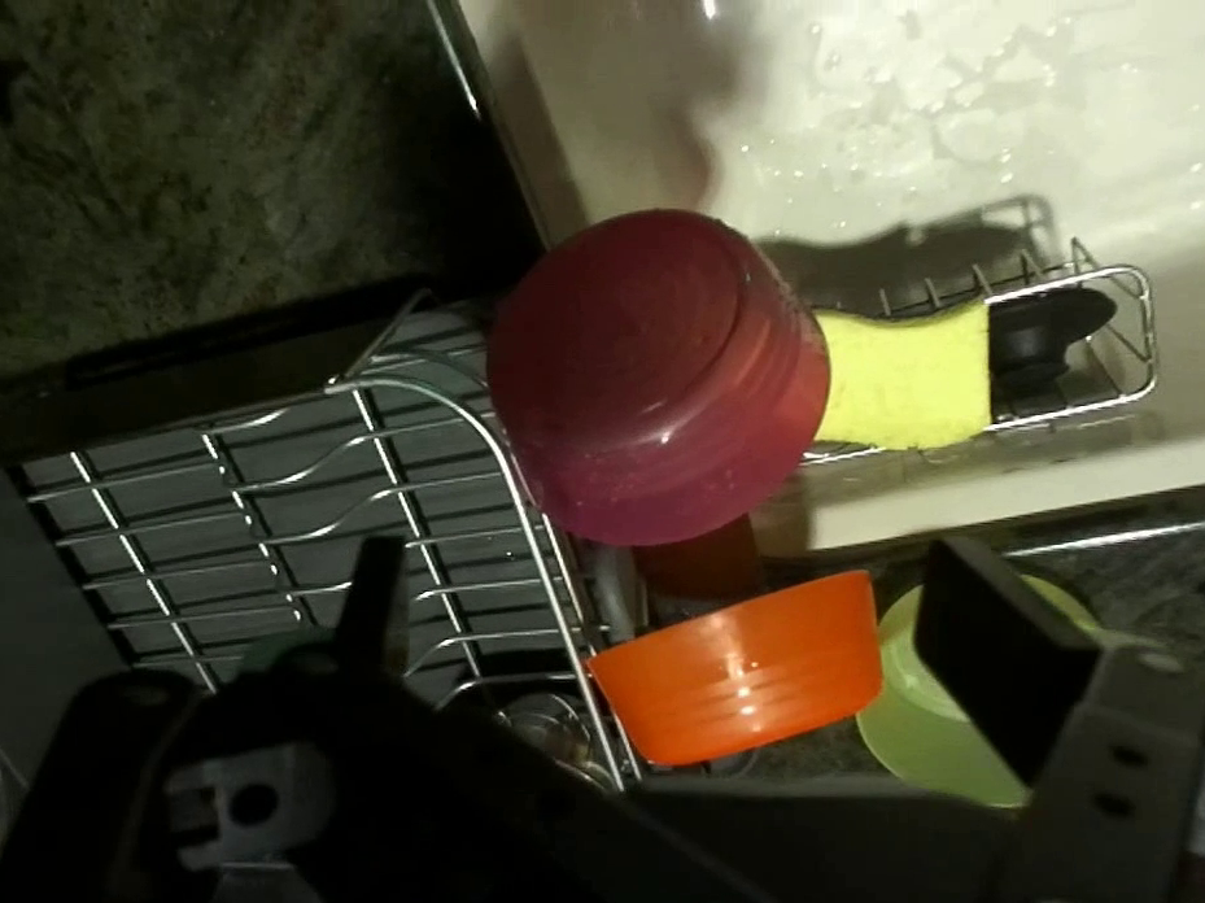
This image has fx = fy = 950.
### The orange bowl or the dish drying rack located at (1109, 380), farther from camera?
The dish drying rack

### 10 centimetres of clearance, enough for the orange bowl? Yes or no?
Yes

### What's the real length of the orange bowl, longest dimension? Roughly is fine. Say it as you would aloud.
Ten centimetres

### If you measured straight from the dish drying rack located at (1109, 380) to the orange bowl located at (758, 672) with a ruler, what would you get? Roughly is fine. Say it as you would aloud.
Thirty-one centimetres

